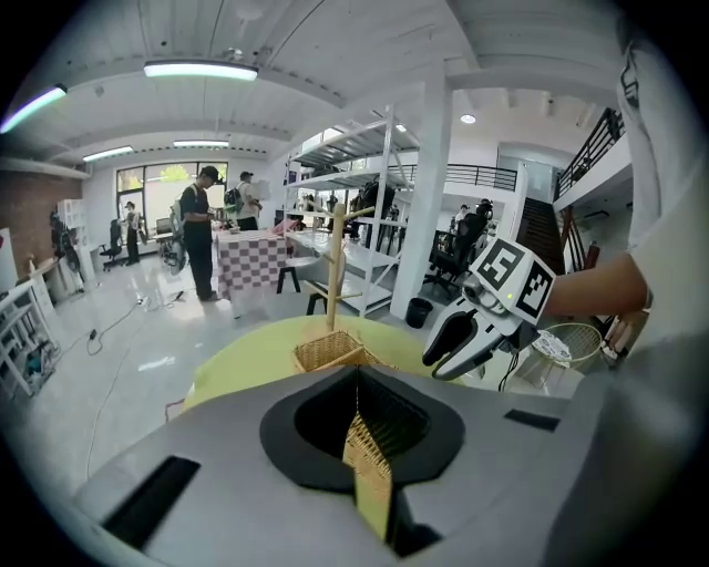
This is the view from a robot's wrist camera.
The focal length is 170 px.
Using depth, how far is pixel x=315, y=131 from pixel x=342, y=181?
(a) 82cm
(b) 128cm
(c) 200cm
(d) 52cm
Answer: (c)
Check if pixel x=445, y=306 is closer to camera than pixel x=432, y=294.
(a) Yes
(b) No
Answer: (a)
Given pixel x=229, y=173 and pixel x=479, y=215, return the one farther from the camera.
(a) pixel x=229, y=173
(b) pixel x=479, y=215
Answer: (a)
